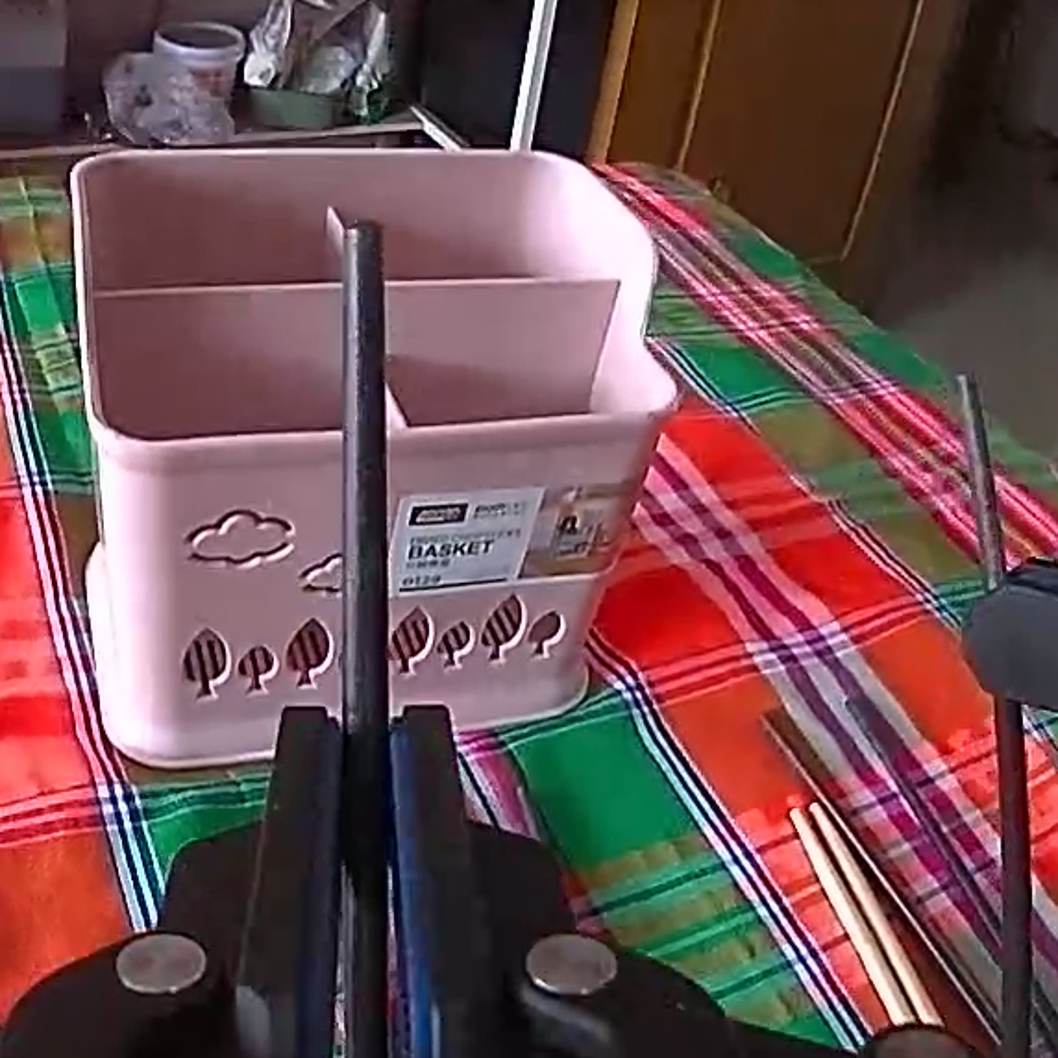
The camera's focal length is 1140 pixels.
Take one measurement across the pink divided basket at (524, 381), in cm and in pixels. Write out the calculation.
Actual span ≈ 13.6 cm
Edges: (97, 462), (655, 438)
Span in the image = √((655 - 97)² + (462 - 438)²) = 559 px
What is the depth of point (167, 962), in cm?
7.9
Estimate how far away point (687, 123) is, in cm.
151.7
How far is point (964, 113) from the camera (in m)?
3.10
